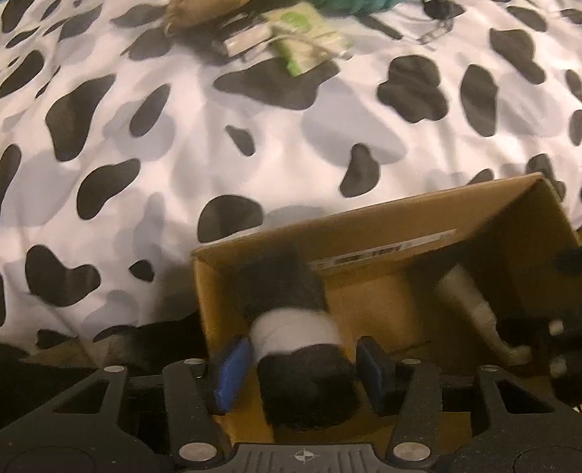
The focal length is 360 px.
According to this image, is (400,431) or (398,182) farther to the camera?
(398,182)

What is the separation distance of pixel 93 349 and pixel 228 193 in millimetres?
216

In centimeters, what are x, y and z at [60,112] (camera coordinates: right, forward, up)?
(-21.9, 27.9, 12.1)

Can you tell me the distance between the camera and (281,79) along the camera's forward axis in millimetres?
287

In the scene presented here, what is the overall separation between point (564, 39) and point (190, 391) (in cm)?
52.8

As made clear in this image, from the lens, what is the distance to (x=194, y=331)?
0.331 meters

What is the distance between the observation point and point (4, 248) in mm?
243

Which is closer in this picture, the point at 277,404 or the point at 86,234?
the point at 277,404

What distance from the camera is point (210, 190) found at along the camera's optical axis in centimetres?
25.7

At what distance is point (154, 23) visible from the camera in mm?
337

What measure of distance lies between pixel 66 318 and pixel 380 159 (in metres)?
0.303

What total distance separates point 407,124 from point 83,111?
0.936 feet

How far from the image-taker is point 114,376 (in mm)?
86

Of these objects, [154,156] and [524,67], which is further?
[524,67]

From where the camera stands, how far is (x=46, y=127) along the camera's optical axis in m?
0.273

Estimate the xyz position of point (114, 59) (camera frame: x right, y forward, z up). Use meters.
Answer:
(-0.183, 0.310, 0.186)

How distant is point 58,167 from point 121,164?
7.3cm

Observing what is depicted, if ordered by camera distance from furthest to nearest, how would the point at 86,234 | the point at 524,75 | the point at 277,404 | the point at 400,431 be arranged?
1. the point at 524,75
2. the point at 86,234
3. the point at 277,404
4. the point at 400,431

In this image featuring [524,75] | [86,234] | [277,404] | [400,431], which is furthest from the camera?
[524,75]

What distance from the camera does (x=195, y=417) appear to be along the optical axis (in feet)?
0.230

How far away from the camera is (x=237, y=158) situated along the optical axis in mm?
261

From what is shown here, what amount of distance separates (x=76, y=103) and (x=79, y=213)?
4.74 inches

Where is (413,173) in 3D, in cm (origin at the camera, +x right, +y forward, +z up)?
(9.6, 27.1, 5.1)
